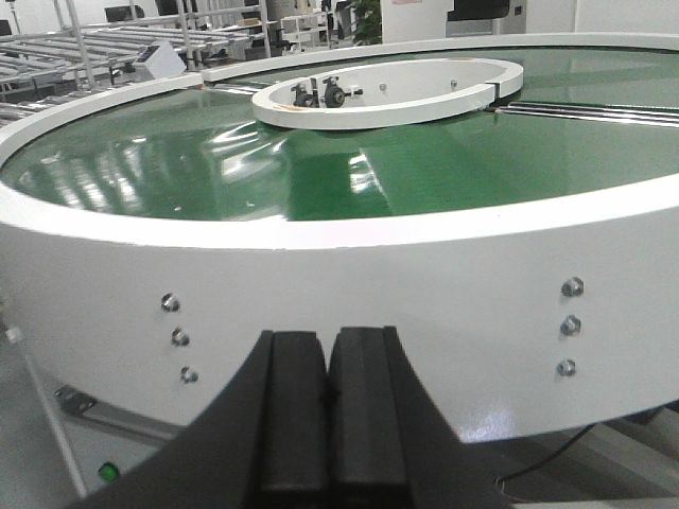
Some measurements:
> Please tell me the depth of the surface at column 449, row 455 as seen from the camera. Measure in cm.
About 8.4 cm
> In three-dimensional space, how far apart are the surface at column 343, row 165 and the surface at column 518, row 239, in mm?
About 385 mm
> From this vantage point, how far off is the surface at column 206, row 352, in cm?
About 51.4 cm
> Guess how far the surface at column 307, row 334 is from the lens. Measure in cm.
About 12.3 cm
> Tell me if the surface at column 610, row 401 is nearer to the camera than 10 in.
No
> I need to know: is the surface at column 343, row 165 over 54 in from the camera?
No
